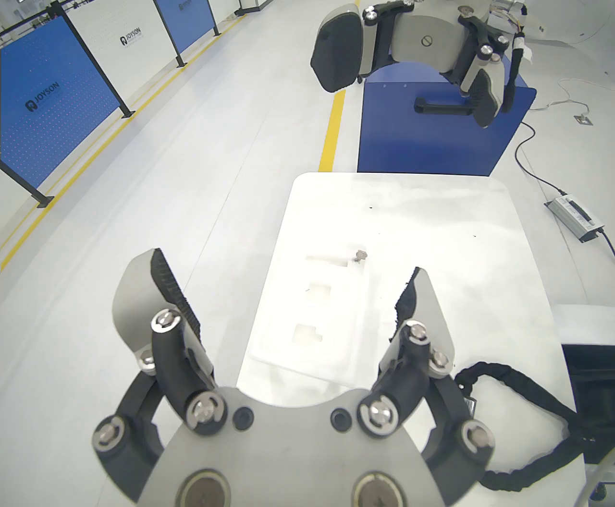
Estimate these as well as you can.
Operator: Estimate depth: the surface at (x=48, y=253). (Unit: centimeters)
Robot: Estimated at 162.6cm.
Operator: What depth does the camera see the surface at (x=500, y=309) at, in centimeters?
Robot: Maybe 44.0cm.
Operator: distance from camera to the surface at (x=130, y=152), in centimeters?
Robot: I'd say 219.6cm.
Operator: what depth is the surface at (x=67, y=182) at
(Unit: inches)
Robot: 83.9in from the camera.
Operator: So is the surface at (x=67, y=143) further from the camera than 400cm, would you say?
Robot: no
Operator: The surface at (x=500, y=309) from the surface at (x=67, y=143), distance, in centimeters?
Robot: Around 345.9cm.
